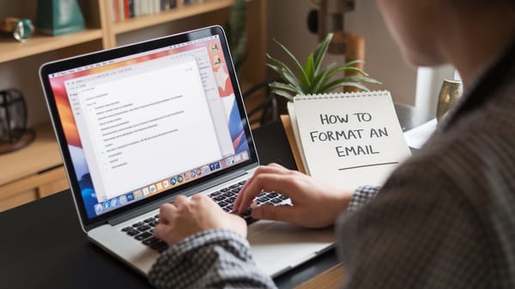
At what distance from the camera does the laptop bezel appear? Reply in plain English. I'd estimate 149 centimeters.
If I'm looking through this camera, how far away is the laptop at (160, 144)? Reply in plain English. Close to 151 centimeters.
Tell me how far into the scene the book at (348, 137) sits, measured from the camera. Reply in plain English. Roughly 163 centimeters.
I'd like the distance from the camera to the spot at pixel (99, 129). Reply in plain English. 146 centimeters.
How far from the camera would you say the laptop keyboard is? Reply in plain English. Maybe 152 centimeters.
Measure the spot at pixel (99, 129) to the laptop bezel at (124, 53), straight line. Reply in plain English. I'd say 11 centimeters.
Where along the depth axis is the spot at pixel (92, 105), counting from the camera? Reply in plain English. That's 146 centimeters.
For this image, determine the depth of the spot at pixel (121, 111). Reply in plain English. It's about 148 centimeters away.
